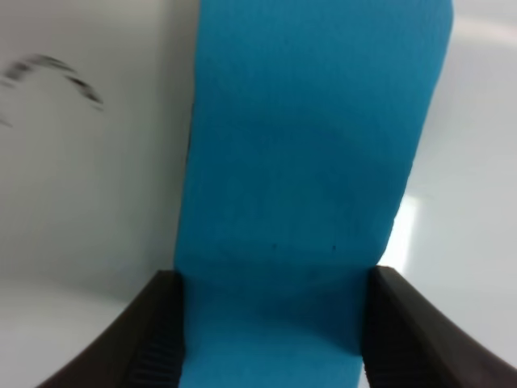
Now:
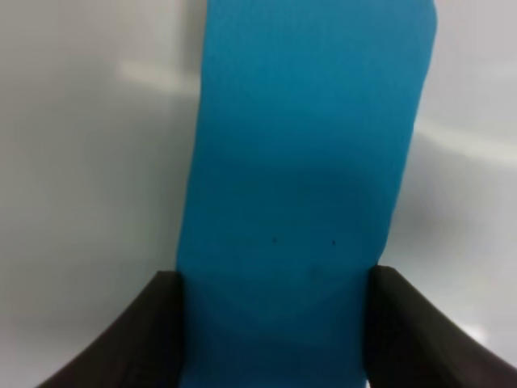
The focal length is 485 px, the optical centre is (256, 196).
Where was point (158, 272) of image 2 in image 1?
on the gripper
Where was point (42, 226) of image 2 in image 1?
out of view
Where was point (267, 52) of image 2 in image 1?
out of view
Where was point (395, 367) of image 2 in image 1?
on the gripper
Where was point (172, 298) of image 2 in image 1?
on the gripper
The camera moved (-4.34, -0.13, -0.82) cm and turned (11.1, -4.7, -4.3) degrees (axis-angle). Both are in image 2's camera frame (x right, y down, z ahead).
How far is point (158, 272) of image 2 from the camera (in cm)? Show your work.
Match in image 1: it moves with the camera, so can't triangulate
Depth: about 11.8 cm
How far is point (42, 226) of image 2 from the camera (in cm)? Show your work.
Match in image 1: out of view, so can't triangulate
Depth: about 11.4 cm
